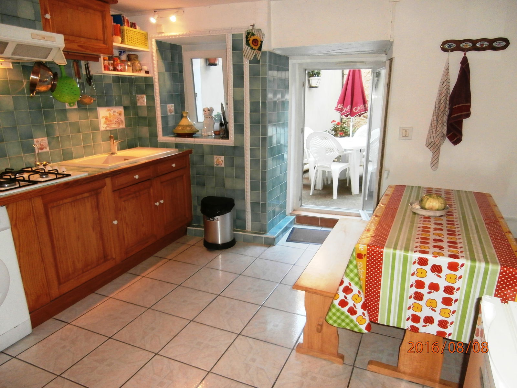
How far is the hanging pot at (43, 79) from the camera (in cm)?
247.1
